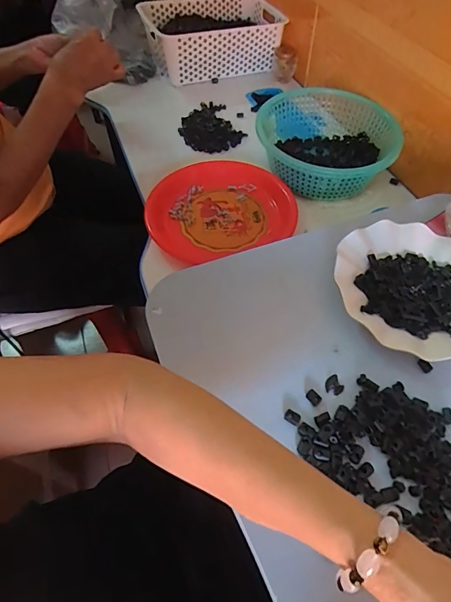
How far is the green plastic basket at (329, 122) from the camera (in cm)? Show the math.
Edge pixels: (258, 138), (404, 138)
Real size ≈ 25.5 cm
Apparent size = 404 − 258 = 146 px
Focal length ≈ 390 px
Depth = focal length × real size ÷ apparent size = 390 × 25.5 ÷ 146 = 68.1 cm
